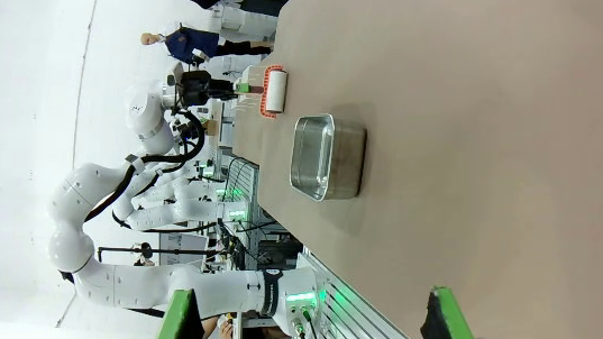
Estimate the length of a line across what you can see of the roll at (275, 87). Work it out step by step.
True size ≈ 10.9 cm
Edge pixels: (273, 112), (278, 69)
Size in the image = √((278 − 273)² + (112 − 69)²) = 43 px
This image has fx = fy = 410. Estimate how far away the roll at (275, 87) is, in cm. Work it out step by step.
Depth = focal length × true size ÷ size in the image = 410 × 10.9 ÷ 43 = 103.9 cm
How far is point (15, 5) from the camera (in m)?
3.063
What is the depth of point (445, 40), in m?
0.415
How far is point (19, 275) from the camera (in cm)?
362.5
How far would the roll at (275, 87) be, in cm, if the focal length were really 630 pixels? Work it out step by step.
Depth = focal length × true size ÷ size in the image = 630 × 10.9 ÷ 43 = 159.7 cm
